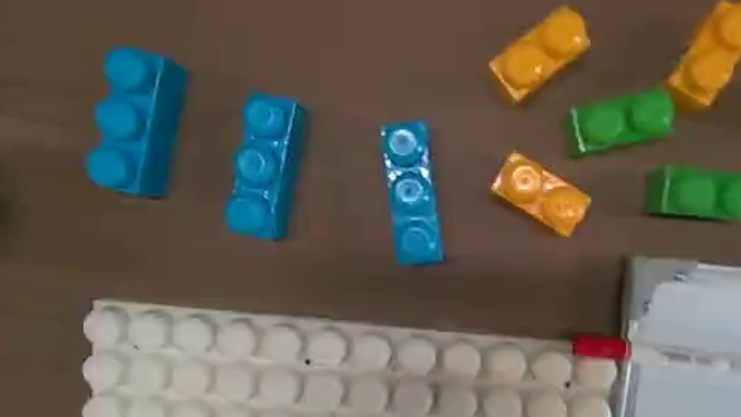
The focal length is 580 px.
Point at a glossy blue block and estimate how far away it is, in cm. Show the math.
Pixel: (267, 157)
Edge pixels: (253, 234), (278, 96)
Size in the image = √((278 − 253)² + (234 − 96)²) = 140 px
True size ≈ 9.0 cm
Depth = focal length × true size / size in the image = 580 × 9.0 / 140 = 37.3 cm
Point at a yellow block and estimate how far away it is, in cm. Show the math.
Pixel: (556, 42)
Edge pixels: (501, 84), (583, 19)
Size in the image = √((583 − 501)² + (84 − 19)²) = 105 px
True size ≈ 6.3 cm
Depth = focal length × true size / size in the image = 580 × 6.3 / 105 = 34.8 cm
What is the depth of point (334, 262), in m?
0.430
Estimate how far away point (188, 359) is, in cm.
40.9
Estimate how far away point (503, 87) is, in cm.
38.6
